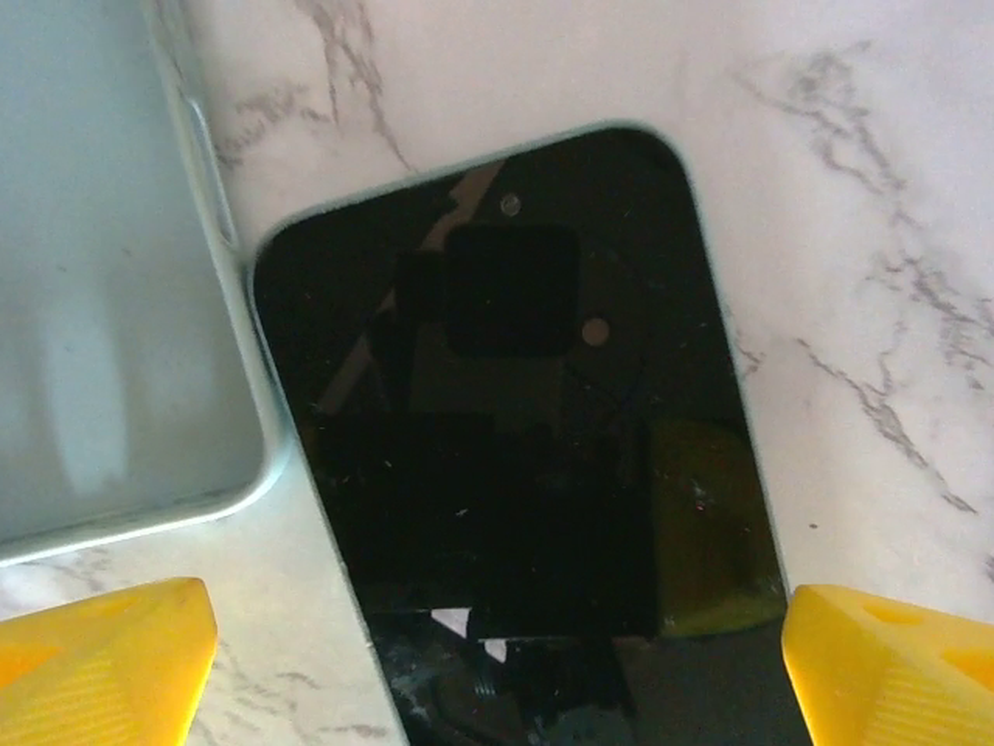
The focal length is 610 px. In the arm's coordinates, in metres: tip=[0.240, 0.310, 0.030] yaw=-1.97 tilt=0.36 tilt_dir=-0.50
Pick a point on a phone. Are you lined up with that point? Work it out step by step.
Phone: at (513, 451)
Spot straight below the gripper: (498, 590)
Gap right in the image ~ 0.002 m
Gap up in the image ~ 0.024 m
Image right, in the arm's axes = (cos(yaw), sin(yaw)) = (cos(-1.97), sin(-1.97)) = (-0.389, -0.921)
Image up, in the arm's axes = (-sin(yaw), cos(yaw)) = (0.921, -0.389)
Move = gap right * image right + gap up * image up = 0.002 * (-0.389, -0.921) + 0.024 * (0.921, -0.389) = (0.021, -0.011) m
Target = tip + move = (0.240, 0.310) + (0.021, -0.011) = (0.261, 0.299) m
Distance to move = sqrt(0.021**2 + (-0.011)**2) = 0.024 m
Lined up (within 0.02 m)? 0.024 >= 0.02, so no
